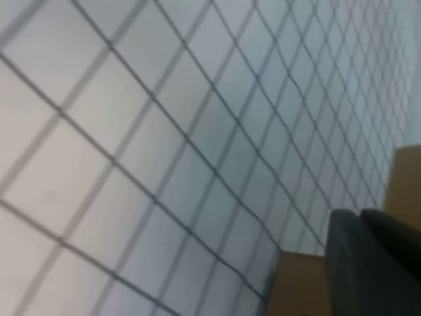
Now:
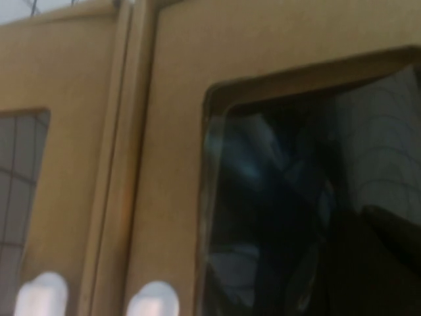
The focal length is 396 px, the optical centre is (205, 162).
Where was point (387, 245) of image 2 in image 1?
on the gripper
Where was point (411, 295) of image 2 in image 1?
on the gripper
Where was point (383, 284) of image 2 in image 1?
on the gripper
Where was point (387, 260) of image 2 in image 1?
on the gripper
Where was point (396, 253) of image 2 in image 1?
on the gripper
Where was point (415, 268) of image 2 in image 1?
on the gripper
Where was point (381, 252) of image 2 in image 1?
on the gripper
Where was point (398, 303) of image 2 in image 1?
on the gripper
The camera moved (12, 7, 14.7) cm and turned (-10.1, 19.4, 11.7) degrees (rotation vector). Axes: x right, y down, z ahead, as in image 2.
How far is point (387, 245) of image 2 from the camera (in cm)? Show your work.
Match in image 1: it moves with the camera, so can't triangulate
Estimated depth ≈ 9.3 cm
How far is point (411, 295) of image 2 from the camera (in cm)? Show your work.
Match in image 1: it moves with the camera, so can't triangulate
Estimated depth ≈ 7.5 cm
